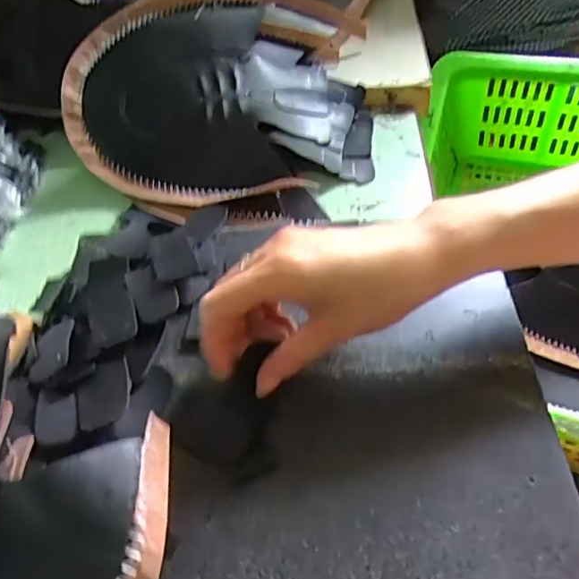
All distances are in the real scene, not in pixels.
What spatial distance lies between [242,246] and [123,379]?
0.137 metres

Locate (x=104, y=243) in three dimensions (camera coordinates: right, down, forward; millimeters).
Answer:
(-138, -34, 417)

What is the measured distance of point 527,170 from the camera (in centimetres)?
70.2

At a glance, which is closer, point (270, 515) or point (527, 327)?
point (270, 515)

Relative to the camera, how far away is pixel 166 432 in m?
0.283

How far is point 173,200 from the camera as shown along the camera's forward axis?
0.462 meters

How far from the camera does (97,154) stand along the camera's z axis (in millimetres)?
478

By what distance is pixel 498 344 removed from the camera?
349mm

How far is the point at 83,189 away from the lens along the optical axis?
48.4cm

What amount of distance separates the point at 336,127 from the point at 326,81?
5.7cm

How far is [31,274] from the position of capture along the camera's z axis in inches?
17.44

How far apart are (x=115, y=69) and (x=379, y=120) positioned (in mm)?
241

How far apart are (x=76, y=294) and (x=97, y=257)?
0.116 ft

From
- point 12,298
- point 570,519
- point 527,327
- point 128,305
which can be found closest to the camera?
point 570,519

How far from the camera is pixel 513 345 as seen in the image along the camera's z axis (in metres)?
0.349

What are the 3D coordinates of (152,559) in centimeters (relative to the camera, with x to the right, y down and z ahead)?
(-5.9, 11.6, 24.3)

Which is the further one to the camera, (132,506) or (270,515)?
(270,515)

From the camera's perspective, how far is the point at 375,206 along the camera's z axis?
46.2 centimetres

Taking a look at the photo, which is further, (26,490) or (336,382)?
(336,382)

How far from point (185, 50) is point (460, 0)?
0.522 meters

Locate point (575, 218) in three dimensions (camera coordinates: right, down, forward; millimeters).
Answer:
(150, -37, 301)

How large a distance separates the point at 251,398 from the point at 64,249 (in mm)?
227

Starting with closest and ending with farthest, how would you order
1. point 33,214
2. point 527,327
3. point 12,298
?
point 12,298 → point 33,214 → point 527,327
